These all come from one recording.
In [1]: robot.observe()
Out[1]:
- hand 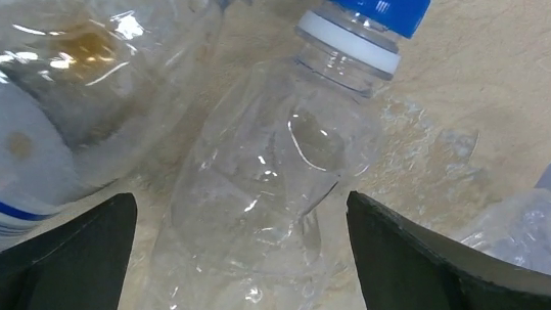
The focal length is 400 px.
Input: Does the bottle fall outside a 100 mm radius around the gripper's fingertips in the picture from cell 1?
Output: Nope.
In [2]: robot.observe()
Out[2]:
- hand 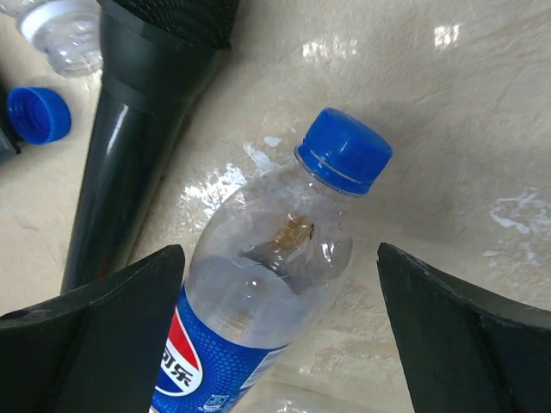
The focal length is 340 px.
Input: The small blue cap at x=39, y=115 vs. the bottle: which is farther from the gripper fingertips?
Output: The small blue cap.
